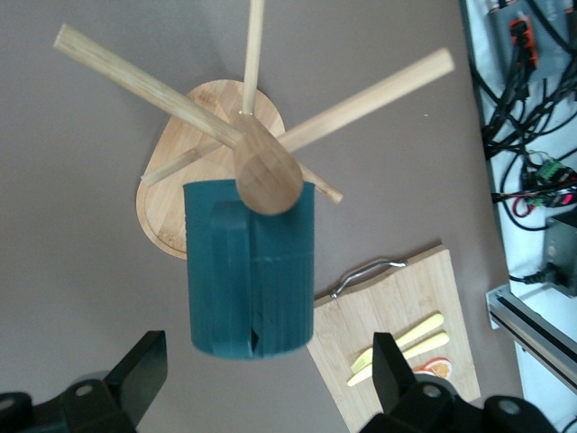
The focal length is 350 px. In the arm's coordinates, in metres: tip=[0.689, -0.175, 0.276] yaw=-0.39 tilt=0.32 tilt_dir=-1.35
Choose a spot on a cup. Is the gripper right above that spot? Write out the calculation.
Cup: at (249, 259)
Where the gripper would land: (266, 338)
Offset right in the image ≈ -0.006 m
Offset up in the image ≈ 0.043 m
Image right, in the arm's axes = (cos(yaw), sin(yaw)) = (cos(-0.39), sin(-0.39)) = (0.925, -0.380)
Image up, in the arm's axes = (-sin(yaw), cos(yaw)) = (0.380, 0.925)
Move = offset right · image right + offset up · image up = -0.006 · (0.925, -0.380) + 0.043 · (0.380, 0.925) = (0.011, 0.042) m
New position = tip + move = (0.689, -0.175) + (0.011, 0.042) = (0.700, -0.133) m
Length of the move = √(0.011² + 0.042²) = 0.043 m
Lined up (within 0.02 m)? 0.043 ≥ 0.02, so no
